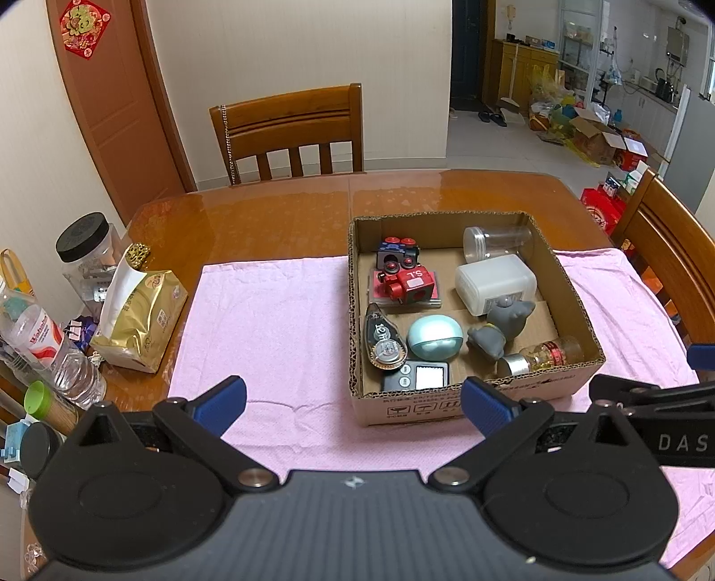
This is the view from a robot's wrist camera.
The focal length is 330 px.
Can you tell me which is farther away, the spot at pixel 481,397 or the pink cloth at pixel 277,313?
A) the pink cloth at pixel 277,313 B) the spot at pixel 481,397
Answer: A) the pink cloth at pixel 277,313
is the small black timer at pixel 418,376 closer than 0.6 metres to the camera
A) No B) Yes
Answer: B) Yes
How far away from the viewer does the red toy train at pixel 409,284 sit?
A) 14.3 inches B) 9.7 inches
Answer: A) 14.3 inches
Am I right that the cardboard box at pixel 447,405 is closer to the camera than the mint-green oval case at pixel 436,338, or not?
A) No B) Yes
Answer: B) Yes
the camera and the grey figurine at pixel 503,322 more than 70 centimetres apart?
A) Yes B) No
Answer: B) No
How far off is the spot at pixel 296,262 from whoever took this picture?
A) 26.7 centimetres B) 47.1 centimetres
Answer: B) 47.1 centimetres
